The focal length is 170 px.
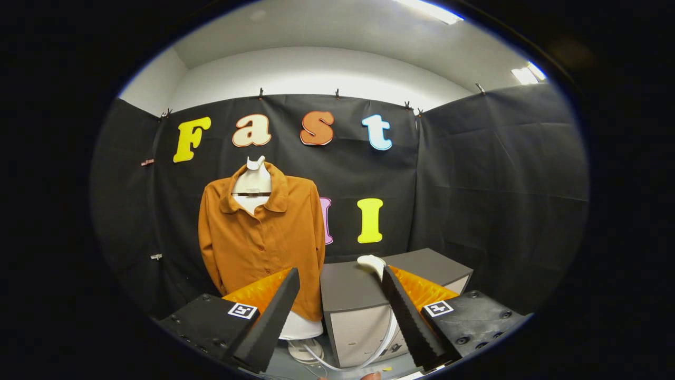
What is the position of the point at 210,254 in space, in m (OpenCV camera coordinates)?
(-0.420, 0.209, 0.405)

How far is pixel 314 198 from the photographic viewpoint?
20.28 inches

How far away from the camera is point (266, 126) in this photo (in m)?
0.83

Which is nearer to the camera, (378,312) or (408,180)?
(378,312)

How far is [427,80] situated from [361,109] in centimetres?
104.0

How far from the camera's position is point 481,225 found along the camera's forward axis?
66.0 centimetres

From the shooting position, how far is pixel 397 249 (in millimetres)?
1045

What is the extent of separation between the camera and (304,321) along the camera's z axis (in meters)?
0.44

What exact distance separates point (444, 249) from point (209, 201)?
1188 millimetres

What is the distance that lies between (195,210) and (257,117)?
2.307 ft

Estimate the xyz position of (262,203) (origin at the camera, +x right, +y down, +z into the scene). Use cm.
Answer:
(-23.0, 2.1, 46.6)

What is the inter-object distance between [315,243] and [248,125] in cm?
83.8

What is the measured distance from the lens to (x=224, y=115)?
2.490 ft

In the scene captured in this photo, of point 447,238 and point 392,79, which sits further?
point 392,79

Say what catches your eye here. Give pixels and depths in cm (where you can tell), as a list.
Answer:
- plain white wall [316,68]: 93.2 cm
- black cloth wall [495,174]
- grey cabinet [364,287]: 43.9 cm
- white mannequin torso [252,182]: 47.8 cm

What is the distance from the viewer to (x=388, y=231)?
1.02 metres

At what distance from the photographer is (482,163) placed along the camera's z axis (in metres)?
0.66
